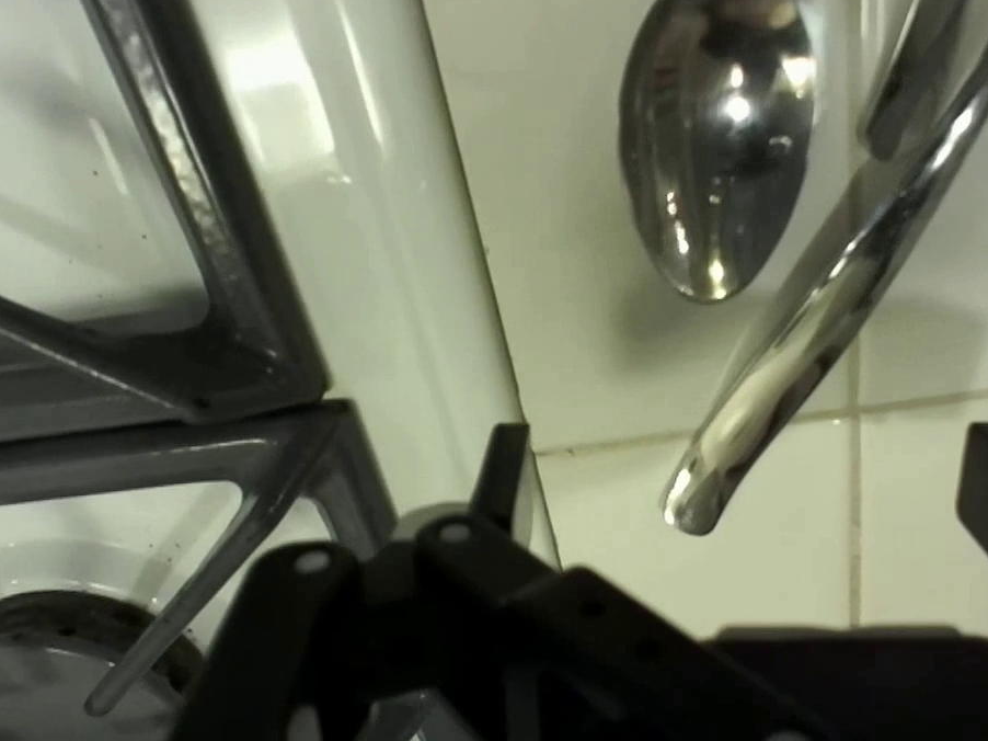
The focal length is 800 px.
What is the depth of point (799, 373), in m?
0.181
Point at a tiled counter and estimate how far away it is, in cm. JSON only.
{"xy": [607, 390], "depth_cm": 19.4}
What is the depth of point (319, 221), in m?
0.176
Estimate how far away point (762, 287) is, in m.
0.179
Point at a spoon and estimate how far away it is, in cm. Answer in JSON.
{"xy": [716, 139], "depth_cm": 13.9}
